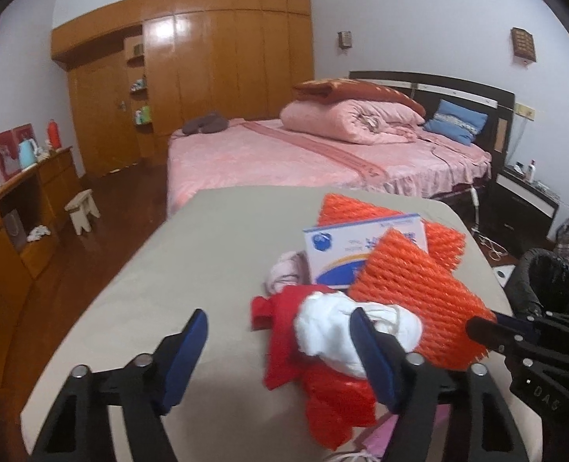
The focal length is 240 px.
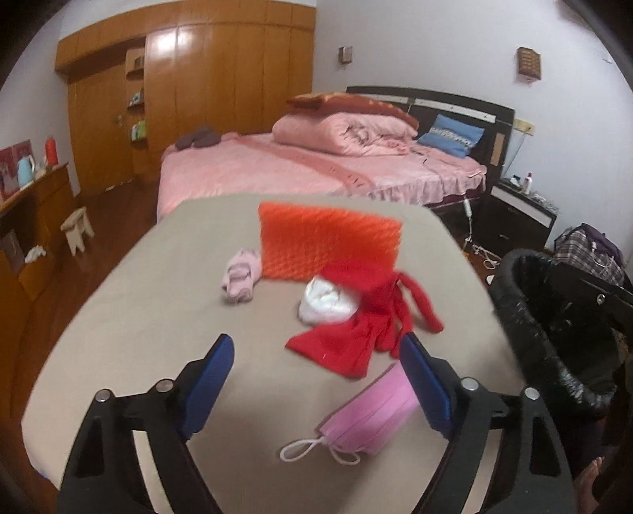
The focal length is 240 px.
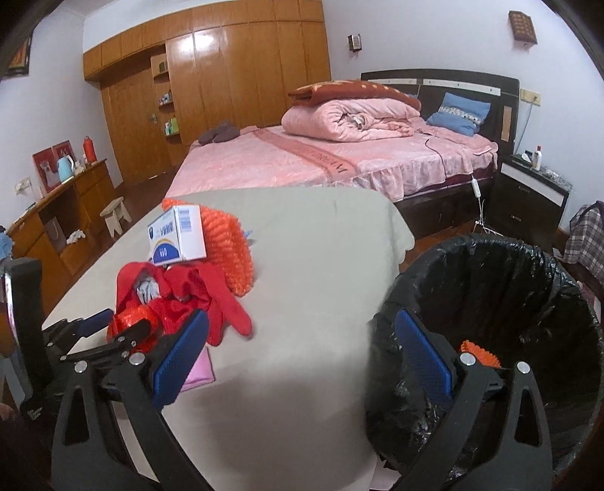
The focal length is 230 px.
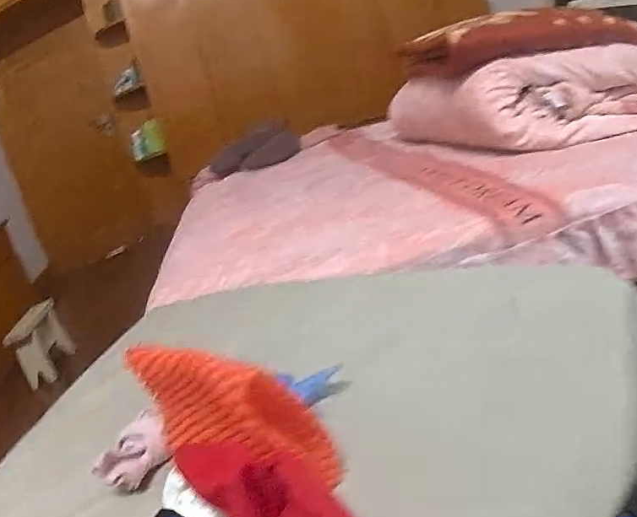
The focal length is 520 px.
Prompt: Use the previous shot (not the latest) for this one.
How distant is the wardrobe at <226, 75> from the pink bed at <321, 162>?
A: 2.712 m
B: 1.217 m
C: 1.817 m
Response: A

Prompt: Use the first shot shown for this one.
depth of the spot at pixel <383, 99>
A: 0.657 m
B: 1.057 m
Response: B

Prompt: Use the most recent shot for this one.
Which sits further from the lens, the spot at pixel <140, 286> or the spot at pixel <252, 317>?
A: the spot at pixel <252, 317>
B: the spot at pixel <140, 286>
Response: B

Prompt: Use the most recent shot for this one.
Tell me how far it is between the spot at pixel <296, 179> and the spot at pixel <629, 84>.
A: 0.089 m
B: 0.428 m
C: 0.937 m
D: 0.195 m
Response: C

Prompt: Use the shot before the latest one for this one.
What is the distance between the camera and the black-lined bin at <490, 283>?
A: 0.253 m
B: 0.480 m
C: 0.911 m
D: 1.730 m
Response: A

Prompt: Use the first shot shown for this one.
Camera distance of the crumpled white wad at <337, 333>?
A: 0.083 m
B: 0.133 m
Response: B

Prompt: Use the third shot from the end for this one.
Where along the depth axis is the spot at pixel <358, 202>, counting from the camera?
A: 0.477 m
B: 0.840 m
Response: A

